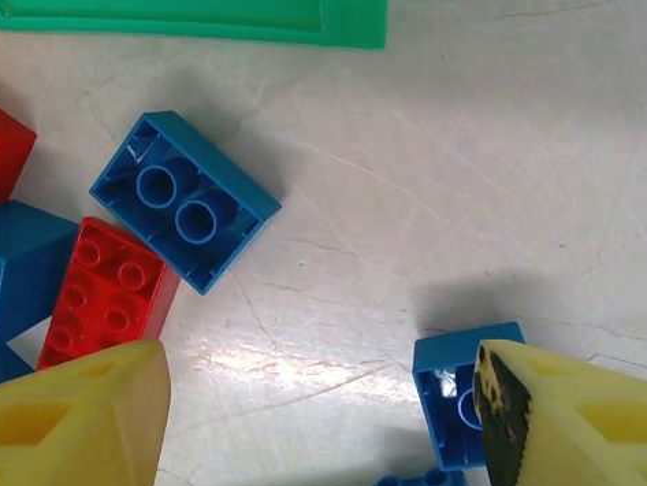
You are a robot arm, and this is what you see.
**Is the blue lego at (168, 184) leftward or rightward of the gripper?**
Left, judging by the image.

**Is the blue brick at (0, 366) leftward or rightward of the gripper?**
Left, judging by the image.

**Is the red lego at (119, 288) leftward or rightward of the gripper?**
Left, judging by the image.

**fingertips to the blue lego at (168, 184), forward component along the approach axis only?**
Approximately 8.0 centimeters.

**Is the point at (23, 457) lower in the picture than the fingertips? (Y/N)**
Y.

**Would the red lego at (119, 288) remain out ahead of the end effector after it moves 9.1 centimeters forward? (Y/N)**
N

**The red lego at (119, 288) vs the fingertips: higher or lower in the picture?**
In the picture, the red lego at (119, 288) appears higher than the fingertips.

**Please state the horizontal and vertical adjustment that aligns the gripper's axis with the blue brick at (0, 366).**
It's 11.8 centimeters to the left and 8.2 centimeters down in the gripper's frame.

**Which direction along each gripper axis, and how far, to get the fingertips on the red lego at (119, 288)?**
The hand-frame displacement from the fingertips to the red lego at (119, 288) is 6.3 centimeters to the left, 3.7 centimeters down and 6.8 centimeters forward.

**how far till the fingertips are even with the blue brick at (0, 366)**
It's 7.7 centimeters.

